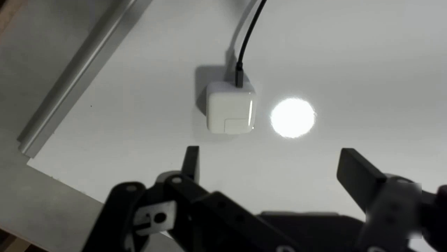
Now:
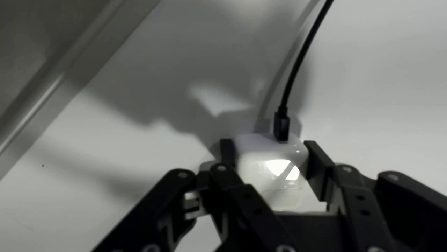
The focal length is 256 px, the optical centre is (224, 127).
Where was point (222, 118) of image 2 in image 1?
[202, 72]
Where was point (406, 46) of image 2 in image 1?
[328, 16]
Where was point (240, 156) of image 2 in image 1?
[211, 95]
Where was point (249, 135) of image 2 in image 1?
[219, 82]
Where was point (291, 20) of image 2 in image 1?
[244, 1]
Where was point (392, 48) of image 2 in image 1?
[318, 18]
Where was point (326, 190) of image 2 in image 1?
on the gripper
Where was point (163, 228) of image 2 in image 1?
on the gripper
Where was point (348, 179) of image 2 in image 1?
on the gripper
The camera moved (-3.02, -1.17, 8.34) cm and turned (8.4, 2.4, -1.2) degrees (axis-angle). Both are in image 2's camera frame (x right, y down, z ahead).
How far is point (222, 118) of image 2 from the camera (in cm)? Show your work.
Match in image 1: (202, 72)
Lens distortion: small
Without the rotation = (202, 72) rotated by (-8.4, -2.4, 1.2) degrees = (192, 110)
Disparity in x = 192 − 222 = -30 px
Pixels from centre = 192 − 224 = -32 px
Depth = (focal length × move right − pixels from centre × move ahead) / disparity = (256 × (-3.02) − (-32) × 8.34) / (-30) = (-773.12 − (-266.88)) / (-30) = -506.24 / (-30) = 16.9 cm
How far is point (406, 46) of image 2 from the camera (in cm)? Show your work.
Match in image 1: (328, 16)
Lens distortion: small
Without the rotation = (328, 16) rotated by (-8.4, -2.4, 1.2) degrees = (313, 61)
Disparity in x = 313 − 406 = -93 px
Pixels from centre = 313 − 224 = 89 px
Depth = (focal length × move right − pixels from centre × move ahead) / disparity = (256 × (-3.02) − 89 × 8.34) / (-93) = (-773.12 − 742.26) / (-93) = -1515.38 / (-93) = 16.3 cm
